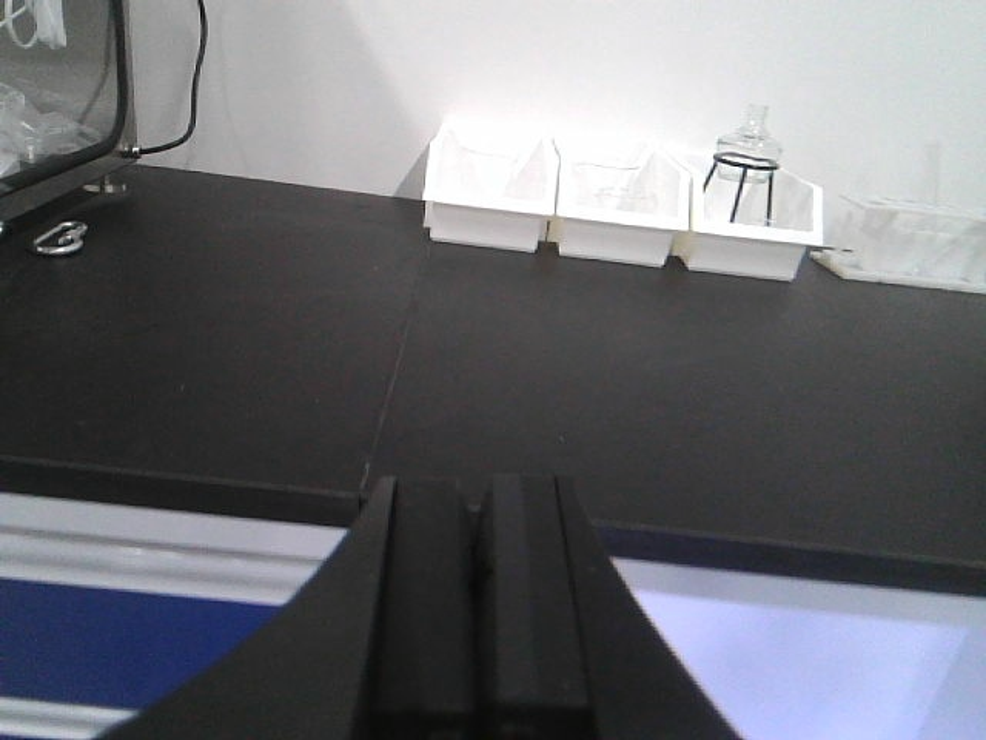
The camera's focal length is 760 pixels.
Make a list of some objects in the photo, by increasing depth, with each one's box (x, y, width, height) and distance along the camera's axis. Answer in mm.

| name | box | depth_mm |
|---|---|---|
| metal carabiner | [28, 220, 60, 36] | 766 |
| white plastic bin | [673, 154, 150, 127] | 919 |
| clear glass bottle | [716, 105, 67, 77] | 943 |
| white plastic bin | [548, 139, 142, 128] | 988 |
| white plastic bin | [815, 197, 171, 96] | 1000 |
| white plastic bin | [424, 122, 134, 129] | 1048 |

